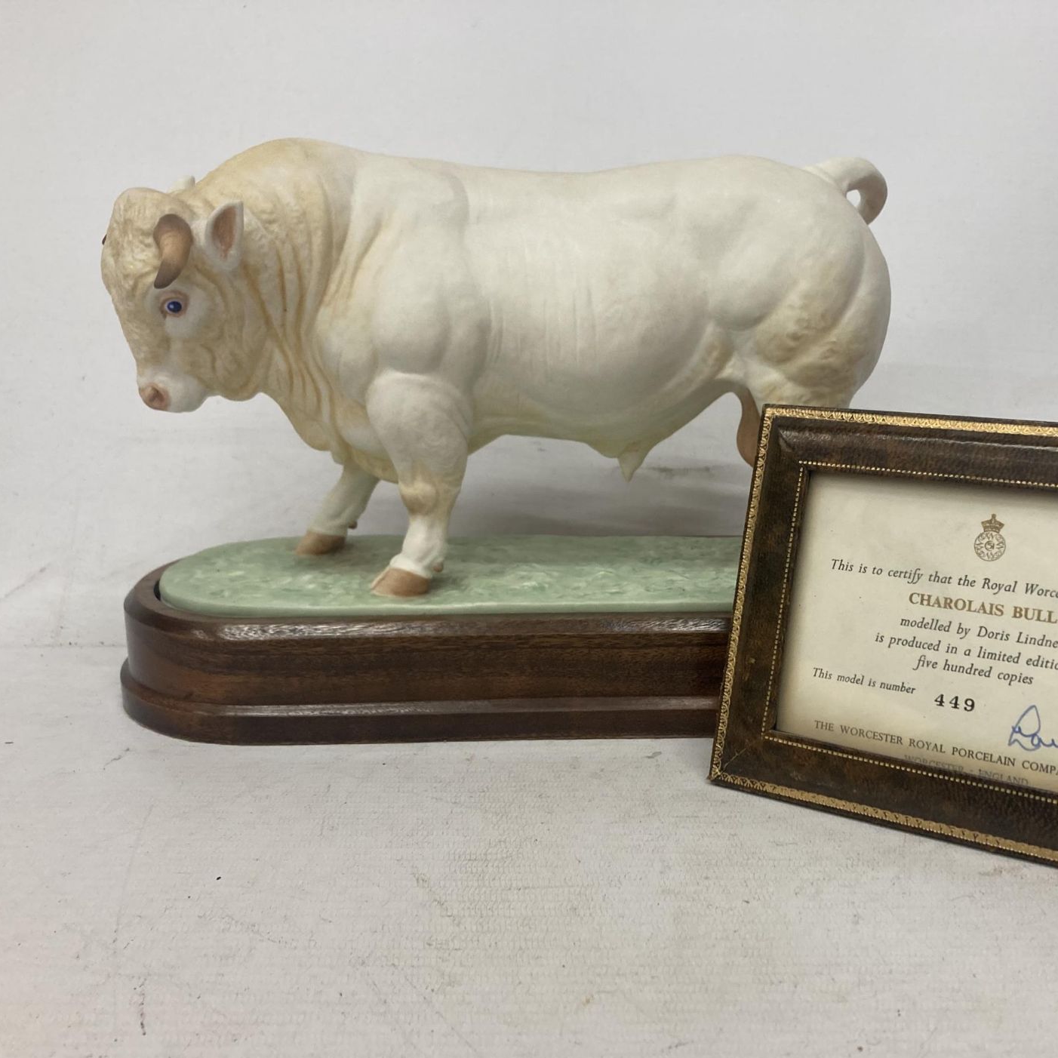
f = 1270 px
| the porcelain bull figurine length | 268mm |
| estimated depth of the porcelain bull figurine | 440mm |
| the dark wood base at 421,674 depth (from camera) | 434mm |
